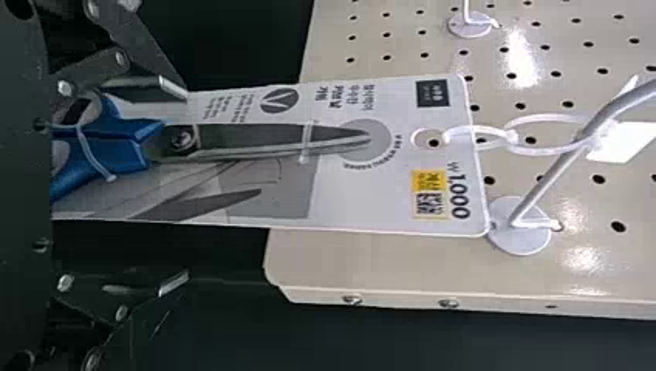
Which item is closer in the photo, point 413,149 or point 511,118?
point 413,149

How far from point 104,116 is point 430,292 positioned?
0.17 meters

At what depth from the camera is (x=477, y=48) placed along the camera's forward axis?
0.26 m

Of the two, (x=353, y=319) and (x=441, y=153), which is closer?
(x=441, y=153)

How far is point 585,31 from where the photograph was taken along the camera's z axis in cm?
24.8

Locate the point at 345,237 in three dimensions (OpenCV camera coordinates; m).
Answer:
(0.007, 0.030, 0.187)

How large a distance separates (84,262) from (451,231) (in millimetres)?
237

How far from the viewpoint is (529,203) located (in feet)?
0.50

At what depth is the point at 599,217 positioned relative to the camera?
0.17 meters

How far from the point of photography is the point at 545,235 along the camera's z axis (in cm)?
17.0

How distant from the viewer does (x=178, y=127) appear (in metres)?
0.13

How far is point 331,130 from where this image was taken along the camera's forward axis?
12.2 centimetres

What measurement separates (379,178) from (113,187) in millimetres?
99

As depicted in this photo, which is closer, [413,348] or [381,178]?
[381,178]

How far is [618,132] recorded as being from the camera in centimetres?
10.6

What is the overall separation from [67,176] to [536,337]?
0.23 metres

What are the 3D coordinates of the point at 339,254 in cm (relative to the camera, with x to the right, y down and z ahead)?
(0.3, 3.8, 18.2)

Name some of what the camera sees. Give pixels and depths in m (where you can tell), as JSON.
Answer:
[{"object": "wire hook", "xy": [554, 170]}, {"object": "scissors", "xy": [254, 139], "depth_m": 0.124}]
